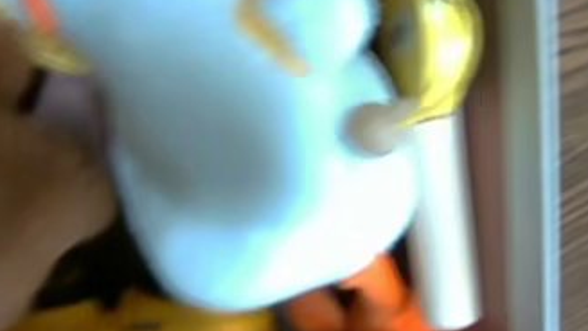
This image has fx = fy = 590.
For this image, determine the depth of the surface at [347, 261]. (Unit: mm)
138
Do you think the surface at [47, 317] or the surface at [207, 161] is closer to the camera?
surface at [207, 161]
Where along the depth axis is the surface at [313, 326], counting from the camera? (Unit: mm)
166
